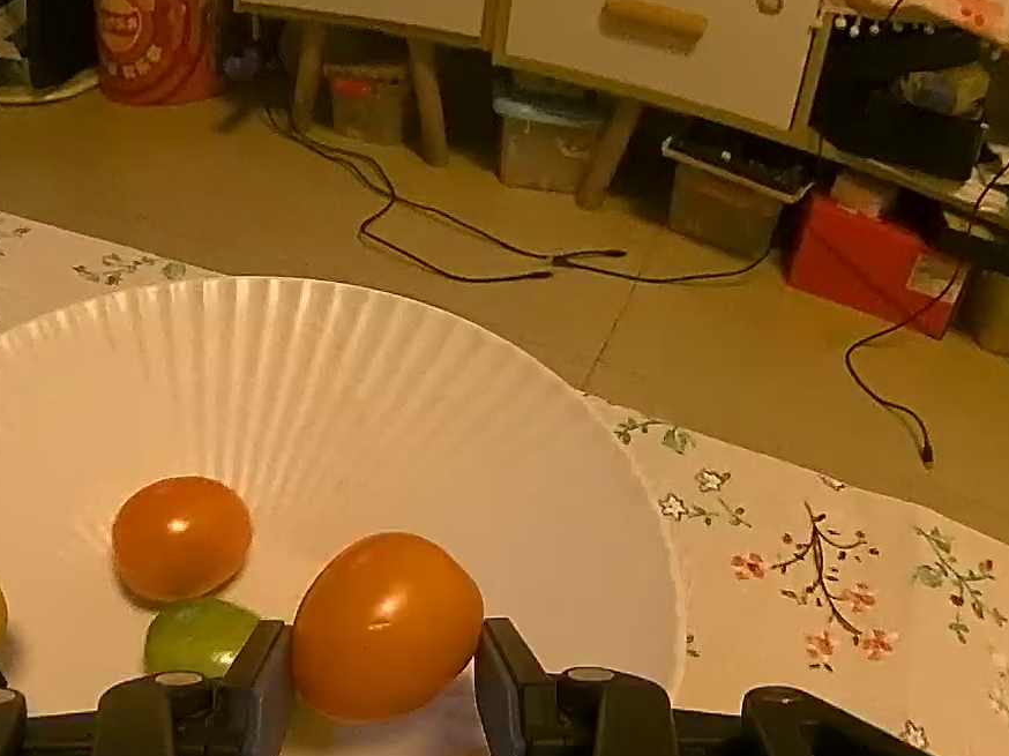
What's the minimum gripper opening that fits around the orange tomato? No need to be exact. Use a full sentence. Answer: The real-world width of the orange tomato is close to 0.03 m.
